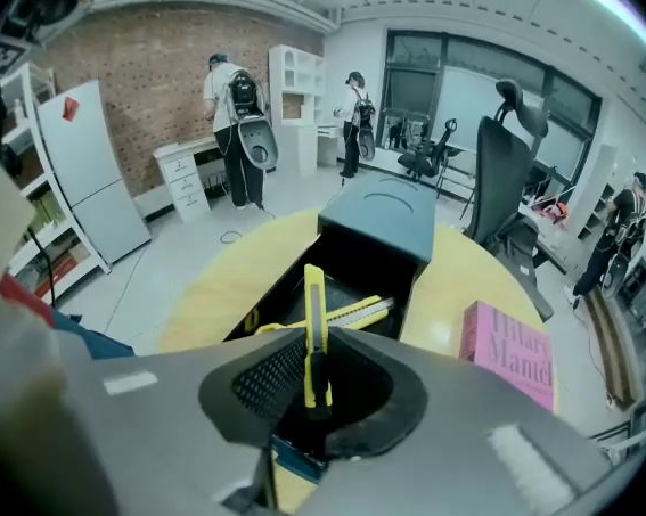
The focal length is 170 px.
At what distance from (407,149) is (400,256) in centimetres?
333.7

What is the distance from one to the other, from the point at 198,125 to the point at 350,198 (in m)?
2.407

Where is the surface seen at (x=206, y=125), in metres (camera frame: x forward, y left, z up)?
(1.486, 1.423, 1.596)

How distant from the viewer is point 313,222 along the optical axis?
0.329m

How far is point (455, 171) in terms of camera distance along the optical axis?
6.875 ft

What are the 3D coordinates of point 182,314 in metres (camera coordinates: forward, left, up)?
(0.187, 0.186, -0.080)

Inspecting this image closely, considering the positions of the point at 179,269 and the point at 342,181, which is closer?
the point at 179,269

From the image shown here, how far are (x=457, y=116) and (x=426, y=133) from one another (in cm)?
58.0

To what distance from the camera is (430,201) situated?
0.292 meters

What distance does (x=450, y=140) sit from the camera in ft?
6.694

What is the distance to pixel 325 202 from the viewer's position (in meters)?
1.891

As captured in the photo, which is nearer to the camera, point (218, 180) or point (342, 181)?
point (218, 180)

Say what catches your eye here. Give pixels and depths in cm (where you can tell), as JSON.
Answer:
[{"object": "yellow utility knife", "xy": [313, 332]}, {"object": "box", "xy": [342, 279], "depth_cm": 25.2}]

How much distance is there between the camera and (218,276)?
23.3 cm

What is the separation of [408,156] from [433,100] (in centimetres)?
116.3

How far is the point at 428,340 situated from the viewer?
7.54 inches

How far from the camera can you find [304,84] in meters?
1.880

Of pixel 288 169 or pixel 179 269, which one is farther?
pixel 288 169
